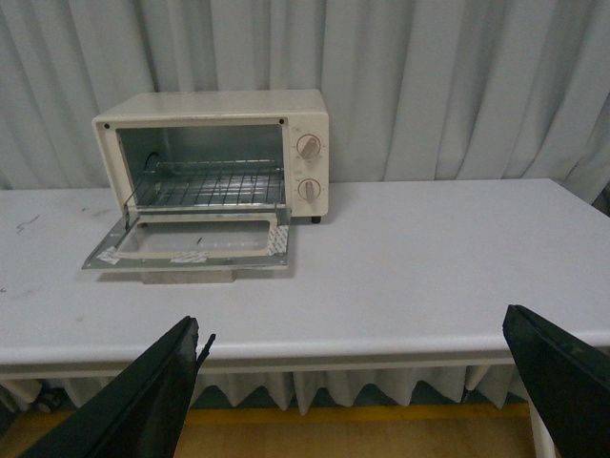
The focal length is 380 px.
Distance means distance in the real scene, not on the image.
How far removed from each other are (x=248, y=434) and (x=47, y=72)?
36.86 inches

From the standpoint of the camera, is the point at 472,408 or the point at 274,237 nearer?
the point at 274,237

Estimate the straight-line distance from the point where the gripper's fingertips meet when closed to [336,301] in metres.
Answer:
0.410

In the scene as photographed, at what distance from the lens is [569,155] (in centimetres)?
77.6

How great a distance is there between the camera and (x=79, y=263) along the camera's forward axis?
1.906 feet

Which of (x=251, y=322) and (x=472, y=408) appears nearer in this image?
(x=251, y=322)

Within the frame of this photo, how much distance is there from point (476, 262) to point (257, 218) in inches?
13.78

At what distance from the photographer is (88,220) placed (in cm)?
70.1

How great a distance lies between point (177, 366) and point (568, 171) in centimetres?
93.5

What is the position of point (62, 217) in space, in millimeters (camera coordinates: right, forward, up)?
(-465, 721, 32)

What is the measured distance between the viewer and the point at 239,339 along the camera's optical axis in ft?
1.492

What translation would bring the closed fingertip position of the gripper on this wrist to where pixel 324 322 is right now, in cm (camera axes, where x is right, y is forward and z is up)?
(1.6, 36.9, -8.7)

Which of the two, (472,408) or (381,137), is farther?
(472,408)

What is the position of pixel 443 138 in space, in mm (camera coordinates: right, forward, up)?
(284, 776, 194)

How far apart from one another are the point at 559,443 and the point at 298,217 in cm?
57.4

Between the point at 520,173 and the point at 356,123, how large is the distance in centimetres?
37.9

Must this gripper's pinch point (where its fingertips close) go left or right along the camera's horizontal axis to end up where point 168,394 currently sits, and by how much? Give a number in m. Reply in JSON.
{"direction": "left", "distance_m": 0.038}

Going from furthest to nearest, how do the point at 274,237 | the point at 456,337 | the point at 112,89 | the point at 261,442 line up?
the point at 261,442
the point at 112,89
the point at 274,237
the point at 456,337

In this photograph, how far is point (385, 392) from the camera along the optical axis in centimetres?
99.9

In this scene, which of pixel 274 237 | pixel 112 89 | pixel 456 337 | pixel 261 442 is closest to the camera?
pixel 456 337

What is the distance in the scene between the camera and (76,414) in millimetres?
66

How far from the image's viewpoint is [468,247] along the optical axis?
0.622 m

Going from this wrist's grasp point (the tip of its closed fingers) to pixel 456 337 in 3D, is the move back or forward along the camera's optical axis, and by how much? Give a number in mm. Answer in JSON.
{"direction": "forward", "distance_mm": 353}

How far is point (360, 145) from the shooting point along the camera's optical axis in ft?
2.508

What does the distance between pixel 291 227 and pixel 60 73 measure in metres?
0.505

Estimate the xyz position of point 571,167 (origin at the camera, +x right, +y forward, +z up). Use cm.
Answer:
(56.2, 79.4, 14.0)

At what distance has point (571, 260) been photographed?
1.902 feet
